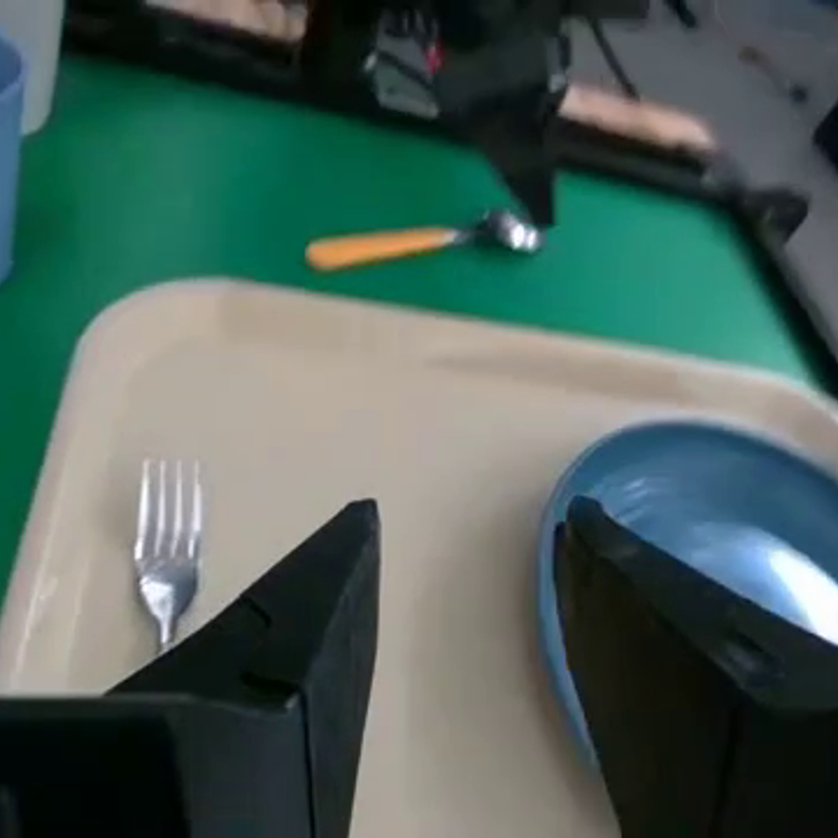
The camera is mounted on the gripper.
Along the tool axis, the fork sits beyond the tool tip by 16.9 cm.
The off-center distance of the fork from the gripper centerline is 11.1 cm left.
